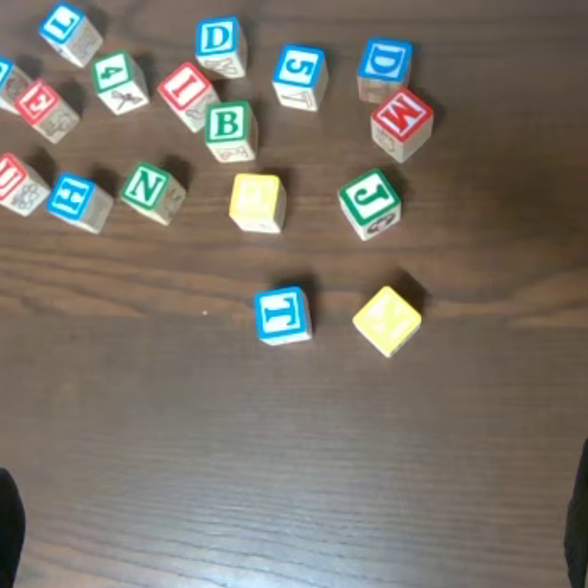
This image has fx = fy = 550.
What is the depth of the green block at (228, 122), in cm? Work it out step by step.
Actual span ≈ 3.0 cm
Opposite edges: (208, 122), (250, 122)
Apparent span = 250 − 208 = 42 px
Distance = focal length × actual span ÷ apparent span = 550 × 3.0 ÷ 42 = 39.3 cm
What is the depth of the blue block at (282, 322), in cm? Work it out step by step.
Actual span ≈ 3.3 cm
Opposite edges: (277, 290), (286, 342)
Apparent span = √((286 − 277)² + (342 − 290)²) = 53 px
Distance = focal length × actual span ÷ apparent span = 550 × 3.3 ÷ 53 = 34.2 cm
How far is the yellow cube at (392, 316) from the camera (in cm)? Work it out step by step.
Actual span ≈ 3.2 cm
Opposite edges: (368, 340), (407, 302)
Apparent span = √((407 − 368)² + (340 − 302)²) = 54 px
Distance = focal length × actual span ÷ apparent span = 550 × 3.2 ÷ 54 = 32.6 cm
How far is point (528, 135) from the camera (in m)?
0.363
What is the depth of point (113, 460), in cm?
37.5
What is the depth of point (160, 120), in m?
0.421
